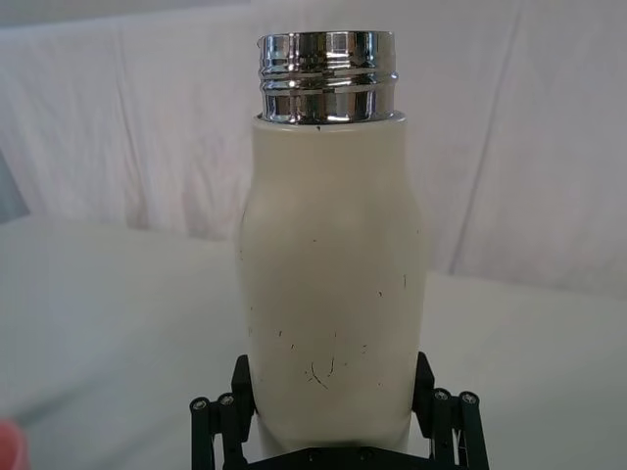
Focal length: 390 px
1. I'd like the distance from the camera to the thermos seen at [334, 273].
11.3 centimetres
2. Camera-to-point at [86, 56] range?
59.3 centimetres
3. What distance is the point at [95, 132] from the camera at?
64.9 centimetres
